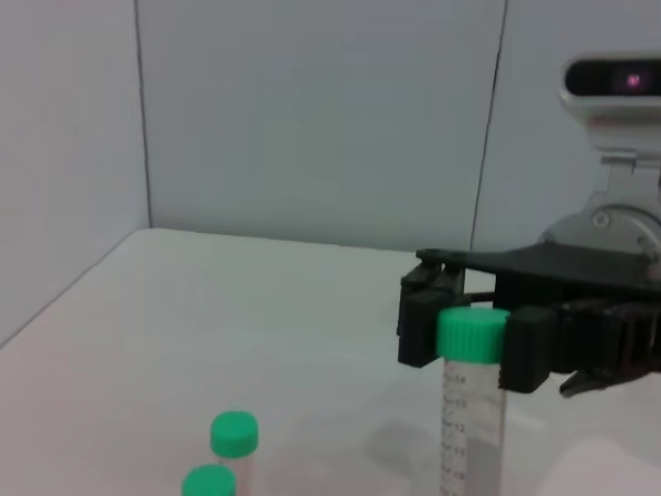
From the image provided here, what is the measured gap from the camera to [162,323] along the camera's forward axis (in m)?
0.600

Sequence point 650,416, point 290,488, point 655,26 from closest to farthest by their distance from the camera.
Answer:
point 290,488 < point 650,416 < point 655,26

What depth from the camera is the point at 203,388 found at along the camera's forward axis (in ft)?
1.698

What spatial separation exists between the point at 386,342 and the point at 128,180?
349 mm

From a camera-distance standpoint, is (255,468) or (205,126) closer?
(255,468)

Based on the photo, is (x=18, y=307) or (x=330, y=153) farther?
(x=330, y=153)

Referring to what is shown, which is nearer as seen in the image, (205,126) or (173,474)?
(173,474)

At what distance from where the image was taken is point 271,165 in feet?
2.535

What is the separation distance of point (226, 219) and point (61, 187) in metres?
0.223

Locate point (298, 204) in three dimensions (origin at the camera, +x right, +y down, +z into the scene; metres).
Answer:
(-0.038, -0.051, 0.787)

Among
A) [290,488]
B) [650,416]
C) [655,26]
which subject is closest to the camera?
[290,488]

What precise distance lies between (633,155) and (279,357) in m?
0.330

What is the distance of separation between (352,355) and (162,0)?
427 mm

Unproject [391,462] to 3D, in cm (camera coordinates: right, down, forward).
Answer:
(4.1, 14.4, 45.7)

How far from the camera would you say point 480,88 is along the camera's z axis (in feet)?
2.351

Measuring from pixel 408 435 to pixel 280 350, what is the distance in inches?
5.54

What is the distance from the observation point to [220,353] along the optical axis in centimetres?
56.3

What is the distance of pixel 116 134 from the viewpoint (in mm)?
710

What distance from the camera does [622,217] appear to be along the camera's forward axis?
1.084 feet

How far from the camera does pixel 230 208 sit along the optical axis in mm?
798

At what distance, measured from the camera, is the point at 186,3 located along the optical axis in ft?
2.355

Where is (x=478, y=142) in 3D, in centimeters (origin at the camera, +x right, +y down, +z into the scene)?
(16.1, -11.5, 73.8)

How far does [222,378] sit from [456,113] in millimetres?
385
